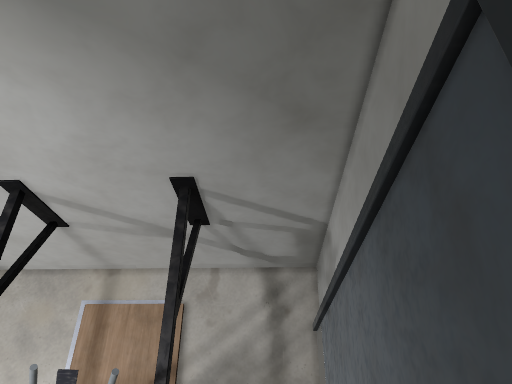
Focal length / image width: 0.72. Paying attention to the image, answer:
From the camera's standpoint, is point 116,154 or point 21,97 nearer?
point 21,97

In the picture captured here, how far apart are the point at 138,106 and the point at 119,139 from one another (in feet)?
0.639

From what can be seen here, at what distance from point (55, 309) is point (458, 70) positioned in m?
2.531

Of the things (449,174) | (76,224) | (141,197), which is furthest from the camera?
(76,224)

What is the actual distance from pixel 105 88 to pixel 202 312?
5.176 ft

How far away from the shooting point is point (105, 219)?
1.809 m

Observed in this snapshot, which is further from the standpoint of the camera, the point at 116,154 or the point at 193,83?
the point at 116,154

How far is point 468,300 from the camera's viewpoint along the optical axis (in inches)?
18.87

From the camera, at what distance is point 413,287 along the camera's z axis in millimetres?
666

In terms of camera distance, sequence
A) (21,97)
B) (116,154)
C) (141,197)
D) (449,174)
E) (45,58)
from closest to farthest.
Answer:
(449,174)
(45,58)
(21,97)
(116,154)
(141,197)

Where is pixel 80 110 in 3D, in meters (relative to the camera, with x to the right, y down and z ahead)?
(-0.548, -0.255, 1.156)

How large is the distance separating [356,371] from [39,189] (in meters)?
1.417

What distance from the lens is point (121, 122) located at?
1.202m

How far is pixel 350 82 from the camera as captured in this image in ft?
3.449

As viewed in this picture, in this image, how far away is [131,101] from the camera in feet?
3.677

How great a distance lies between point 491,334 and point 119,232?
1805mm

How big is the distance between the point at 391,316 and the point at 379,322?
3.96 inches

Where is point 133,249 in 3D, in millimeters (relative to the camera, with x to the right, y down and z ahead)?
(-709, 333, 2141)

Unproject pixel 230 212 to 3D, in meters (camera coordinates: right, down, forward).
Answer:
(-0.120, 0.096, 1.738)

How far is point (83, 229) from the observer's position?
6.267ft

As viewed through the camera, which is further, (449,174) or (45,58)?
(45,58)

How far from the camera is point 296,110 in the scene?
1.150m

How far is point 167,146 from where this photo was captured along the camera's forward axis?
1309 millimetres
